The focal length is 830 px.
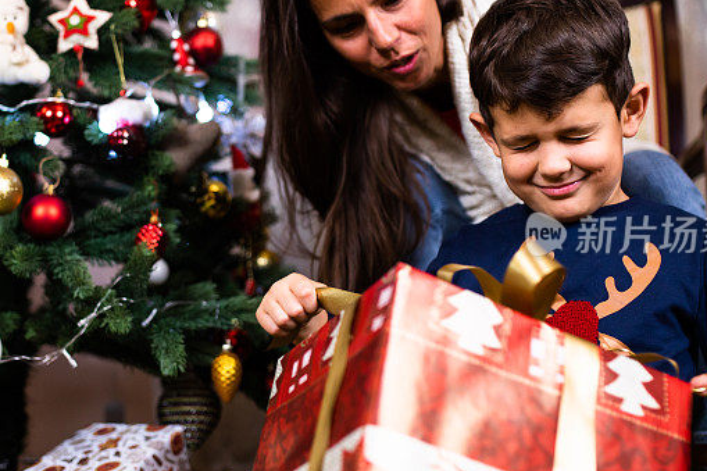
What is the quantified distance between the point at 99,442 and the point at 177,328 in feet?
0.70

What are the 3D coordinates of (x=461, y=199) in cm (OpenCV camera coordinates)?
(19, -6, 148)

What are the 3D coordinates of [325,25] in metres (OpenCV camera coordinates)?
(-0.04, -0.33, 1.30)

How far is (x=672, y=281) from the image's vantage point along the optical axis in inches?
34.5

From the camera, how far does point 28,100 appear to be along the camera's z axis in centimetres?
135

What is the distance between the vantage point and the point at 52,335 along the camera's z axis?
1.33 m

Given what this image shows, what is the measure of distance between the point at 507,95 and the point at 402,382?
1.44 feet

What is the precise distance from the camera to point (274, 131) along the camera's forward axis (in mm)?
1454

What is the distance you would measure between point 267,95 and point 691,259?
0.79 m

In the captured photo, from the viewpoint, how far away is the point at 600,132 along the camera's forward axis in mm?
897

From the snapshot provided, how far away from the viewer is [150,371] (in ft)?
4.73

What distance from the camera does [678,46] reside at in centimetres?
182

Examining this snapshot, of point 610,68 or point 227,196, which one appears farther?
point 227,196

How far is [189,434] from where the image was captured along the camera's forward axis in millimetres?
1439

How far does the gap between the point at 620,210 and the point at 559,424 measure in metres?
0.42

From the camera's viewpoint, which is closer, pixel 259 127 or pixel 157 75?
pixel 157 75

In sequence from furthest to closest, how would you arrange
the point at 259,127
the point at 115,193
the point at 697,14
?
the point at 697,14 → the point at 259,127 → the point at 115,193

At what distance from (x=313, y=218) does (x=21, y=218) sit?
2.32 feet

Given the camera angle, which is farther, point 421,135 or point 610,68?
point 421,135

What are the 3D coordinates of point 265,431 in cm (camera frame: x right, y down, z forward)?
(-8, 17, 71)

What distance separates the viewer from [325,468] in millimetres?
582

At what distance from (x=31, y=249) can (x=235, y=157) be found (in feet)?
1.65

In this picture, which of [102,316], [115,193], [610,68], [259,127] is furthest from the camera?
[259,127]
